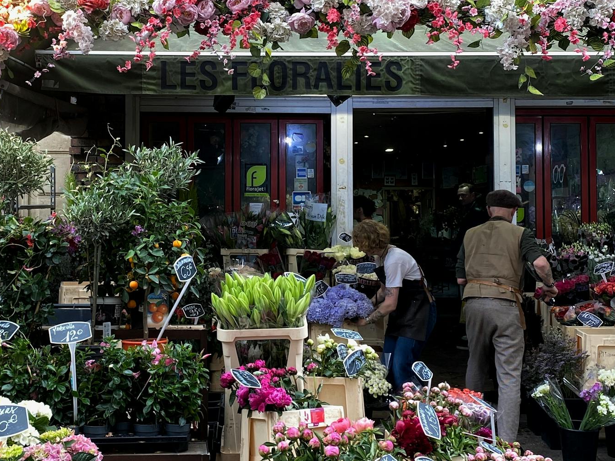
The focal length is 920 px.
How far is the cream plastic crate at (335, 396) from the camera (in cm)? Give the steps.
Opposite edges: (305, 388), (363, 388)
Physical size ≈ 32.7 cm
Size in the image = 363 − 305 = 58 px
Distance = focal length × physical size / size in the image = 920 × 32.7 / 58 = 518.7 cm
